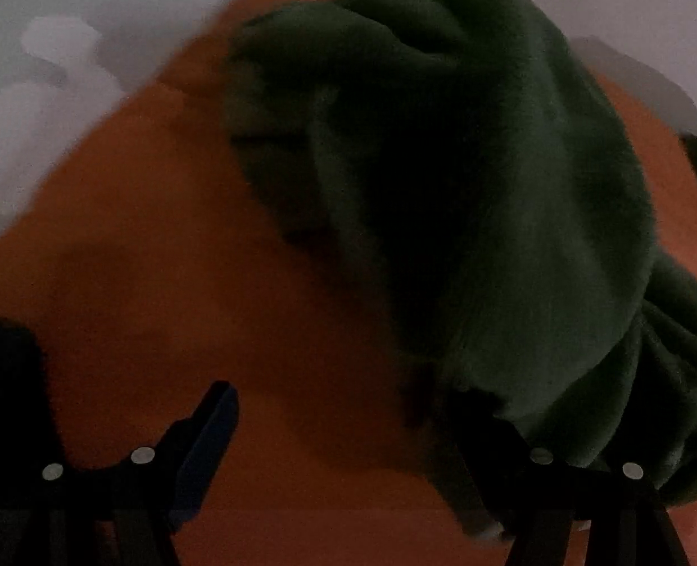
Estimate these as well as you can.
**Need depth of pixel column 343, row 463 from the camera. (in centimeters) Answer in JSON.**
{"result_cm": 19.4}

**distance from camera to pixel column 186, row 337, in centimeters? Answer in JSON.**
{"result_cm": 22.2}

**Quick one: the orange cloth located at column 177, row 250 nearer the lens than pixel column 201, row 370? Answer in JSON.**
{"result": false}

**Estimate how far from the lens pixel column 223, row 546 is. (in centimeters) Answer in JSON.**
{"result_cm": 16.4}

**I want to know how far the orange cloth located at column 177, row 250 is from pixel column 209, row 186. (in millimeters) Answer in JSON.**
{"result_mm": 65}

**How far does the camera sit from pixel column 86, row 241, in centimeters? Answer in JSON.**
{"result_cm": 24.7}

